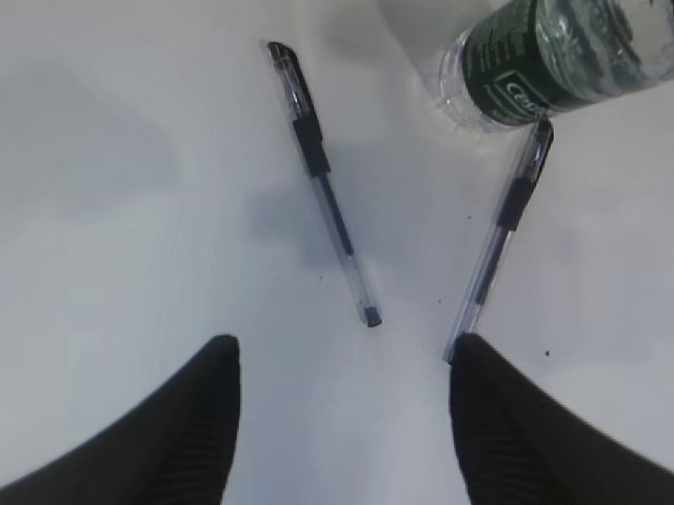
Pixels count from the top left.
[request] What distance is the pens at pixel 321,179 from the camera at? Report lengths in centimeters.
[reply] approx. 26.6 cm
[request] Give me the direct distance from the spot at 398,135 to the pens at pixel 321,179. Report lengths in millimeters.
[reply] approx. 51 mm
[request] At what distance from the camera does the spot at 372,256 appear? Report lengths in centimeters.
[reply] approx. 27.5 cm
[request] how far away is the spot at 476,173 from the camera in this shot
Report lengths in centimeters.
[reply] approx. 29.5 cm
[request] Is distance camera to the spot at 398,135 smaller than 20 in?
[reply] yes
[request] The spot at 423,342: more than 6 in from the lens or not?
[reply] yes
